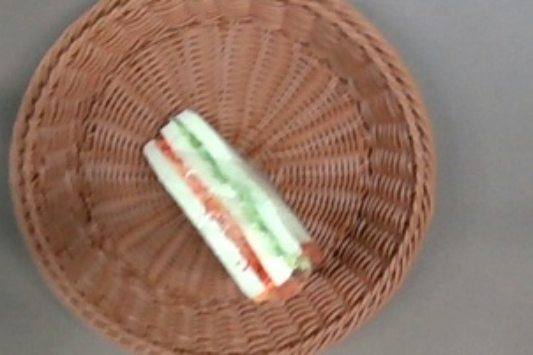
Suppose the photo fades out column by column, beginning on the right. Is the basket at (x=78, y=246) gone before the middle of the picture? No.
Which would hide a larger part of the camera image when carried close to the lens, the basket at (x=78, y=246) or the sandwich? The basket.
